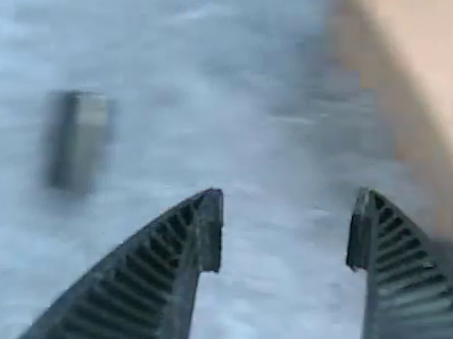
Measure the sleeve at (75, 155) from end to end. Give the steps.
Actual span ≈ 3.5 cm
Edges: (70, 192), (84, 91)
Apparent span = √((84 - 70)² + (192 - 91)²) = 102 px
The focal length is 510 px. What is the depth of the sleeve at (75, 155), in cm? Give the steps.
Distance from the camera = focal length · actual span / apparent span = 510 · 3.5 / 102 = 17.5 cm
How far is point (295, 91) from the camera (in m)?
0.19
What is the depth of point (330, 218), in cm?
18.7
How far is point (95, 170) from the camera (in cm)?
17.8
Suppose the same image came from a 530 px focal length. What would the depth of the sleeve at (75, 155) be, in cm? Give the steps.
Distance from the camera = focal length · actual span / apparent span = 530 · 3.5 / 102 = 18.2 cm
